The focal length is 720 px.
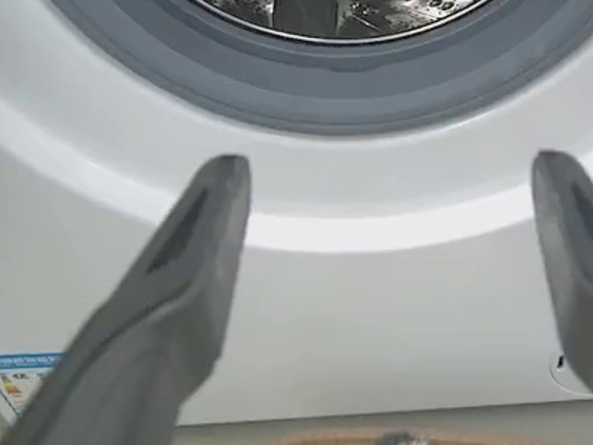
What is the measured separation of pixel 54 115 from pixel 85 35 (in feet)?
0.197

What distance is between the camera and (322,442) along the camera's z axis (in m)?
0.474

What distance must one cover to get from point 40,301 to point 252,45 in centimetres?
22.8

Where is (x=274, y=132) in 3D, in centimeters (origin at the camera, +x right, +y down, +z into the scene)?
(-1.4, -5.4, 43.5)

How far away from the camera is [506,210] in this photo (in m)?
0.447

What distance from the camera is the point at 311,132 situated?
0.431 metres

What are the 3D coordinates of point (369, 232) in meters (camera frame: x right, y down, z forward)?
(0.047, 0.007, 0.472)

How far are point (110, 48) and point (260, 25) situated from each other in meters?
0.119

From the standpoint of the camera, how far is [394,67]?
43.2cm

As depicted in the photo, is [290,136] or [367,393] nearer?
[290,136]

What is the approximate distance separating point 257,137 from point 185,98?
0.048 meters

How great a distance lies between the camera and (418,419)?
2.049ft

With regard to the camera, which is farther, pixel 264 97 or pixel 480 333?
pixel 480 333

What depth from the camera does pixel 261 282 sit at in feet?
1.631

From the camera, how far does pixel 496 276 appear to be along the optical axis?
483 millimetres

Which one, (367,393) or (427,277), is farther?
(367,393)

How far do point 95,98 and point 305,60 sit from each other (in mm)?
129

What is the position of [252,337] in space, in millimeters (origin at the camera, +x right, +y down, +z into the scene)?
(-31, 83, 544)

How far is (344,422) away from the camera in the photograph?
0.636 m

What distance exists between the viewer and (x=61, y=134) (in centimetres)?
44.4

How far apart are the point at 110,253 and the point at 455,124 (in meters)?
0.236
